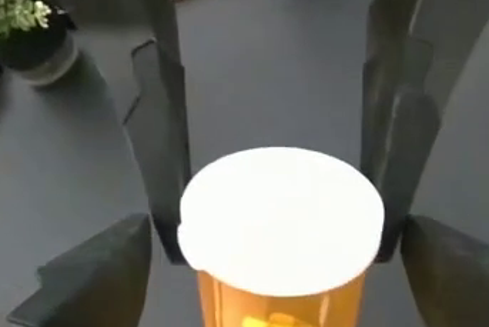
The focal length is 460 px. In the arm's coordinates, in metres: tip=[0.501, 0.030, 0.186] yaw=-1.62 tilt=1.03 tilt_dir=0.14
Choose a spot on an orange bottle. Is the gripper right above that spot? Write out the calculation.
Orange bottle: at (280, 286)
Spot straight below the gripper: (275, 242)
Offset right in the picture ≈ 0.004 m
Offset up in the picture ≈ -0.018 m
Picture right, in the arm's axes = (cos(yaw), sin(yaw)) = (cos(-1.62), sin(-1.62)) = (-0.049, -0.999)
Picture up, in the arm's axes = (-sin(yaw), cos(yaw)) = (0.999, -0.049)
Move = offset right × picture right + offset up × picture up = 0.004 × (-0.049, -0.999) + (-0.018) × (0.999, -0.049) = (-0.018, -0.003) m
Goal = tip + move = (0.501, 0.030) + (-0.018, -0.003) = (0.483, 0.027) m
Distance to move = √((-0.018)² + (-0.003)²) = 0.018 m
Lined up (within 0.02 m)? 0.018 < 0.02, so yes
